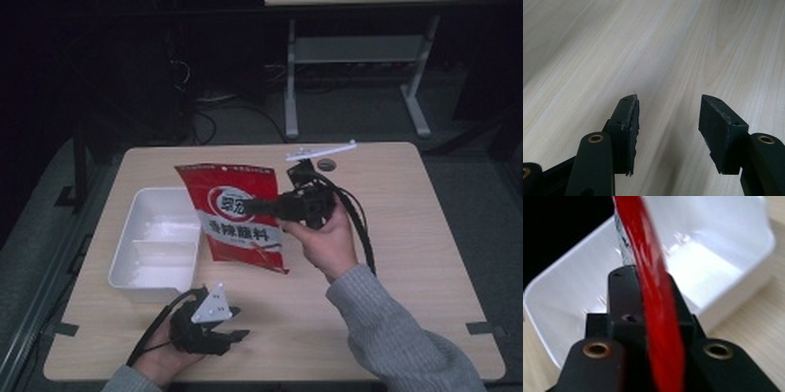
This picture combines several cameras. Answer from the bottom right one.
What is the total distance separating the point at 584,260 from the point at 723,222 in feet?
0.54

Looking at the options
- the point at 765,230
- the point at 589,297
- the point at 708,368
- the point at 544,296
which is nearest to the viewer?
the point at 708,368

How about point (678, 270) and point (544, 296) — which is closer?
point (544, 296)

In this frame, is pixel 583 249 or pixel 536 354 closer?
pixel 583 249

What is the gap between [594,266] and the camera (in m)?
0.40

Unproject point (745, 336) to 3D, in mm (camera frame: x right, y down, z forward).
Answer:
(84, 39, 350)

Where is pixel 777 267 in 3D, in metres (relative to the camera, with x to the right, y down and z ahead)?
(0.127, -0.029, 0.386)

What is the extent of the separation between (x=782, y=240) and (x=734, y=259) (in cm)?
5.4

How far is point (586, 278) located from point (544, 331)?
0.09 metres

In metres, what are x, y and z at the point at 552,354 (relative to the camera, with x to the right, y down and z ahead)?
(-0.090, 0.054, 0.306)

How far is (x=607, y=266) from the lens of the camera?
0.41 metres

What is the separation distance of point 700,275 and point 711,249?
39mm

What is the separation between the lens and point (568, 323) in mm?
413

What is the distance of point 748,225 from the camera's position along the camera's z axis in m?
0.37

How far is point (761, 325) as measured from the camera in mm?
352

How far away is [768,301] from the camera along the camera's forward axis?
36.5 cm

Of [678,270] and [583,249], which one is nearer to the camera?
[583,249]

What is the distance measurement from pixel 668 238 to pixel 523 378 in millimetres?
249

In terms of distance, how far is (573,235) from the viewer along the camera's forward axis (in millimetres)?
1167

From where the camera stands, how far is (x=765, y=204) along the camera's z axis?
0.33m

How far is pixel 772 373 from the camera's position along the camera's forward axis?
0.32 meters

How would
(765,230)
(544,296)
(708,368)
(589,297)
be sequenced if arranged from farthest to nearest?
(589,297)
(544,296)
(765,230)
(708,368)
